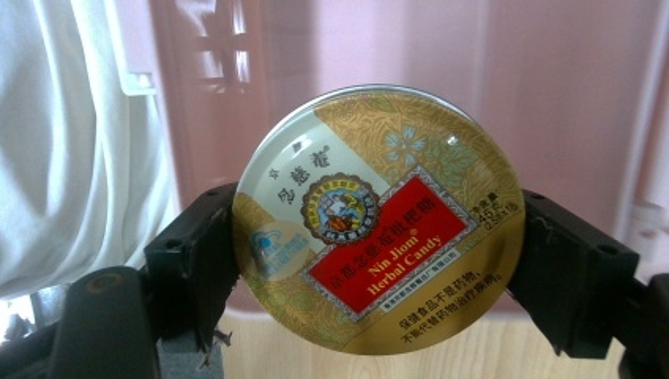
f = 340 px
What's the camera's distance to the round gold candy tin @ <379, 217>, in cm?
8
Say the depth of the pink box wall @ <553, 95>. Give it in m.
0.22
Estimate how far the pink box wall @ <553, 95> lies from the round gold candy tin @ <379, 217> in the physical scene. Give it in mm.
201
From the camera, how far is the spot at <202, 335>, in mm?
72
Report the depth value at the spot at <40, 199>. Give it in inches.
10
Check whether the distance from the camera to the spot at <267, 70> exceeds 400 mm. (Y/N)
N.
